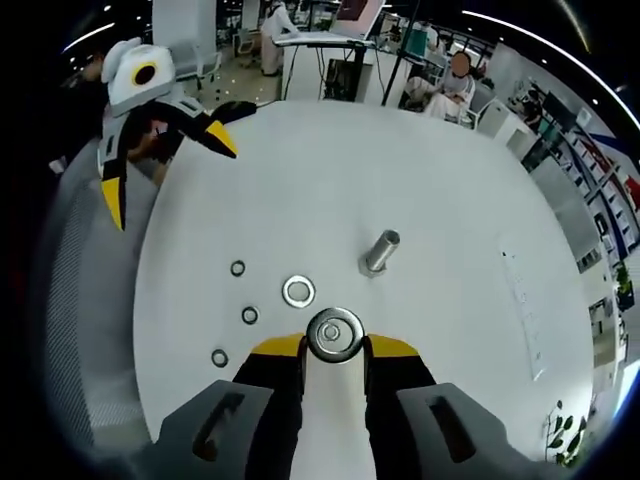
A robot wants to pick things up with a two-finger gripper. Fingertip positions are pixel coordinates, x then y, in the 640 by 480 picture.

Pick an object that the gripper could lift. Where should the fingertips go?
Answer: [[366, 239], [396, 263]]

